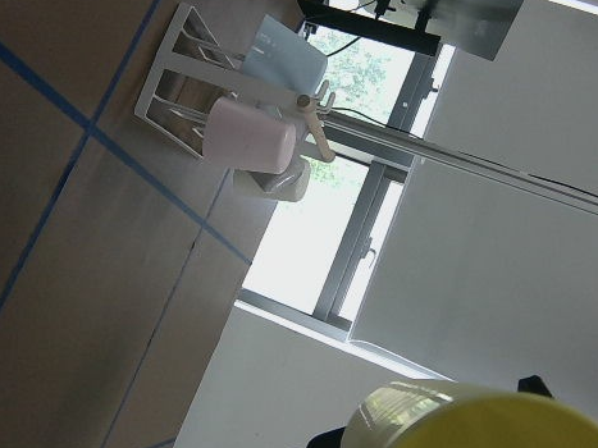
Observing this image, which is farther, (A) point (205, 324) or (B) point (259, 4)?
(A) point (205, 324)

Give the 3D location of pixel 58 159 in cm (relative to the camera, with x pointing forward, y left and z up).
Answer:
(53.2, 21.4, 5.8)

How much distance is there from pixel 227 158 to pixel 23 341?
26.9 centimetres

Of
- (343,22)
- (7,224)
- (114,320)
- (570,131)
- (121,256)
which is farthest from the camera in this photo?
(570,131)

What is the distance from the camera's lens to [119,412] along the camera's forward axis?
2.950 feet

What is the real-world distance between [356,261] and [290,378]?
0.61 metres

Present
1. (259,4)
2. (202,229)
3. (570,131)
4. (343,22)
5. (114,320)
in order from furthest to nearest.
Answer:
(570,131) → (343,22) → (202,229) → (259,4) → (114,320)

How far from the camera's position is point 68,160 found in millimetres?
547

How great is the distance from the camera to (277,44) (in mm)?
624

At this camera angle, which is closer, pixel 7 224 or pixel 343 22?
pixel 7 224

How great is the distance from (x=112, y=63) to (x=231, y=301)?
2.585 ft

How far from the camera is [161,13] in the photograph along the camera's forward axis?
605 millimetres

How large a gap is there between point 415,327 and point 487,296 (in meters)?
0.32

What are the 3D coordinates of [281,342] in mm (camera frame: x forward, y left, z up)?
(2435, 73, -482)

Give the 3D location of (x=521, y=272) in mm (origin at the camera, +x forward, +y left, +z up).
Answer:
(2449, -918, -198)

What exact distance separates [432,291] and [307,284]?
0.56 m

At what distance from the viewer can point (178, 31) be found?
628mm

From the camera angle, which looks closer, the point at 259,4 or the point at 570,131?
the point at 259,4

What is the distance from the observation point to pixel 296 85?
0.63m

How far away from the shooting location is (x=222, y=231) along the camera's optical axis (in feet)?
3.44

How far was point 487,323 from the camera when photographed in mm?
2442

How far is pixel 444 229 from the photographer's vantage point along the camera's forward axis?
2521 mm

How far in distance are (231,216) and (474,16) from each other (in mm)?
565
